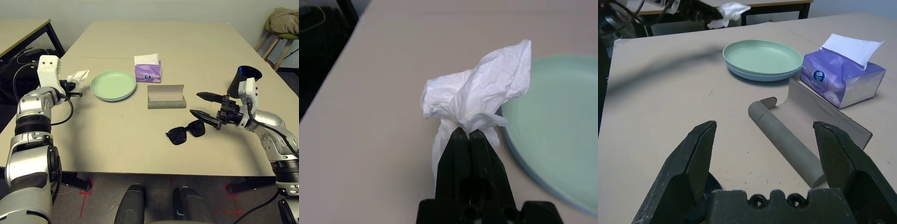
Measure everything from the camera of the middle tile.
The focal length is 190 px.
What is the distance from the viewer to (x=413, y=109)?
0.24m

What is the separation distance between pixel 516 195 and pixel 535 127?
76mm

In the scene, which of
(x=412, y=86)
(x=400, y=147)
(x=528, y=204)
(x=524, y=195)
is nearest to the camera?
(x=528, y=204)

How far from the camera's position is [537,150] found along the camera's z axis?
0.618ft

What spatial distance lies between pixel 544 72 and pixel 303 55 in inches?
60.51

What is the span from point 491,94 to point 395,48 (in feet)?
0.85

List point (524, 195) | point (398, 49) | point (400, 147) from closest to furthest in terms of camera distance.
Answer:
point (524, 195) < point (400, 147) < point (398, 49)

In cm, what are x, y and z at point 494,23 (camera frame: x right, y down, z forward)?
(8.4, -16.2, 33.4)

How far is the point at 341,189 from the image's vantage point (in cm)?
19.0

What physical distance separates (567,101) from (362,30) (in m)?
0.37

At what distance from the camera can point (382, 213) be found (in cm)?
17.6

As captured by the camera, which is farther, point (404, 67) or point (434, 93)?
point (404, 67)

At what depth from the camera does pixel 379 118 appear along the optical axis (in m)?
0.24

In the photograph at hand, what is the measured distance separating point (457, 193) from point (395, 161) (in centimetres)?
15.3

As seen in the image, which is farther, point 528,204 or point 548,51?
point 548,51

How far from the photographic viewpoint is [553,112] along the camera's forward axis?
21.7 cm

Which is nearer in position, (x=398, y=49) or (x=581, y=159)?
(x=581, y=159)

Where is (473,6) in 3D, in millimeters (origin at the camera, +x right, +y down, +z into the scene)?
(50, -217, 371)

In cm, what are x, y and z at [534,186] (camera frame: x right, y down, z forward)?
(8.5, 7.4, 18.0)

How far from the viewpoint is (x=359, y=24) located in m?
0.36

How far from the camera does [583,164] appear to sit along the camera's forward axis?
184 mm

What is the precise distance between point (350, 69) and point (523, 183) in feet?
0.97

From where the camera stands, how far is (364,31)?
1.140 ft
